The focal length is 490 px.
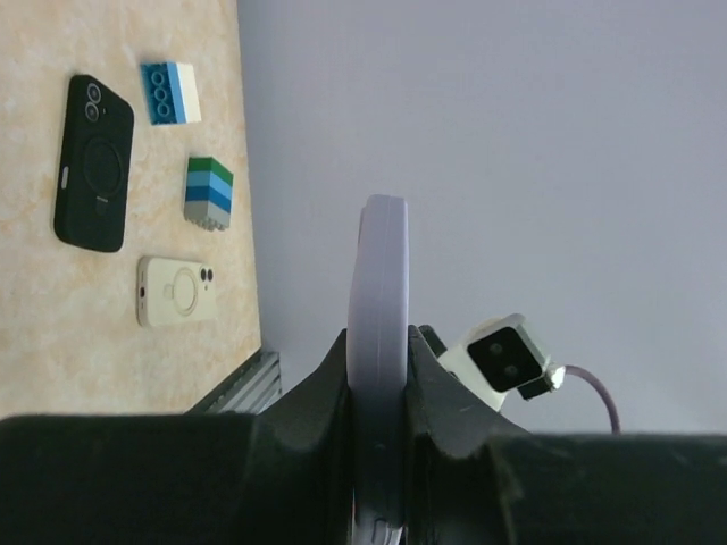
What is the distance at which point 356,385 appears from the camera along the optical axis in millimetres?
99

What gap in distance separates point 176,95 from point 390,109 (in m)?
0.384

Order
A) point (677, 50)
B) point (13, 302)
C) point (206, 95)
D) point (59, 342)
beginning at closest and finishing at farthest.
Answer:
point (13, 302) → point (59, 342) → point (206, 95) → point (677, 50)

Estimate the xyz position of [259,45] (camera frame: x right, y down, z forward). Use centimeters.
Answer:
(-17.6, -38.6, 83.9)

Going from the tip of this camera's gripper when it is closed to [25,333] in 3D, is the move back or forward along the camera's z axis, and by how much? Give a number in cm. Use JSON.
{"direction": "forward", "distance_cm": 23.5}

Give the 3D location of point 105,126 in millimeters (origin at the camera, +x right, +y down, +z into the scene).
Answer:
(-237, -134, 456)

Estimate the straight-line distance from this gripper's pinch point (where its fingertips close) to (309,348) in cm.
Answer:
79.3

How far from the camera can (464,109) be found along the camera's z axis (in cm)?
80.2

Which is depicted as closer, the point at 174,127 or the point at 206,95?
the point at 174,127

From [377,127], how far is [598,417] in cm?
63.6

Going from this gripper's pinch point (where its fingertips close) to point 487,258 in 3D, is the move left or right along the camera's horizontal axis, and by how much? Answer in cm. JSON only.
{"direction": "right", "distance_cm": 20.9}

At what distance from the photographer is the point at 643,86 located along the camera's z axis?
74.8 centimetres

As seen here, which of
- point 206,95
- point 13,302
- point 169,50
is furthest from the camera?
point 206,95

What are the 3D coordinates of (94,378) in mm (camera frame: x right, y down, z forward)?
(-247, 98, 459)

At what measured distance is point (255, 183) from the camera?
0.882 m

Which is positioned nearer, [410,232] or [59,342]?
[59,342]

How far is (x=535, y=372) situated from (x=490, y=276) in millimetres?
532

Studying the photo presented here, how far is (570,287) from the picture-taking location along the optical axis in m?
0.821

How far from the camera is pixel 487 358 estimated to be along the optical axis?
13.25 inches

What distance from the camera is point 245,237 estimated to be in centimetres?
80.7

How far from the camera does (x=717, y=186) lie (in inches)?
29.68

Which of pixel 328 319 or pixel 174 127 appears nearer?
pixel 174 127

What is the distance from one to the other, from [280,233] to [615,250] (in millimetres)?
577

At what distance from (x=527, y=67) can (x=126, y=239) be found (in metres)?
0.643

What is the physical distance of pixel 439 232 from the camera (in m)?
0.844

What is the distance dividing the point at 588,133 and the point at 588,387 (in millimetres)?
433

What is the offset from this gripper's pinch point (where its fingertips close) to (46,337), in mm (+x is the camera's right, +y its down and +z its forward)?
(-262, 33, 253)
